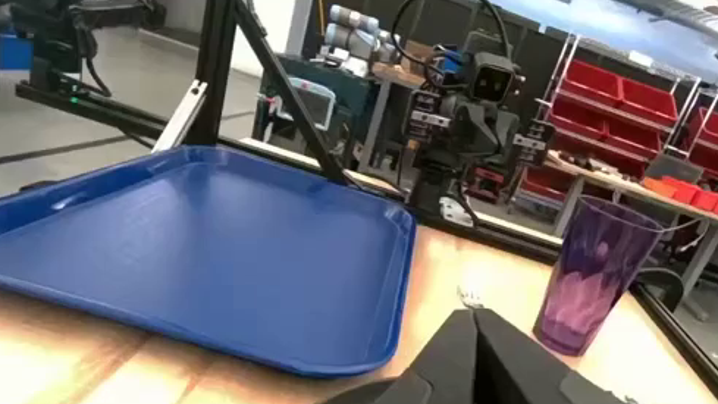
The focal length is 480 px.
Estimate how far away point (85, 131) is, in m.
2.957
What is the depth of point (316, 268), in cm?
49.6
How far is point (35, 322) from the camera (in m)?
0.304
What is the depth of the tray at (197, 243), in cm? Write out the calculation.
Physical span ≈ 34.3 cm
Opposite edges: (24, 192), (402, 301)
Span in the image = √((402 − 24)² + (301 − 192)²) = 393 px
Distance from the camera = focal length × physical span / span in the image = 480 × 34.3 / 393 = 41.9 cm
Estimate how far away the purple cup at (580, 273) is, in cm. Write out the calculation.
Physical span ≈ 7.0 cm
Opposite edges: (556, 261), (622, 294)
Span in the image = √((622 − 556)² + (294 − 261)²) = 74 px
Distance from the camera = focal length × physical span / span in the image = 480 × 7.0 / 74 = 45.4 cm
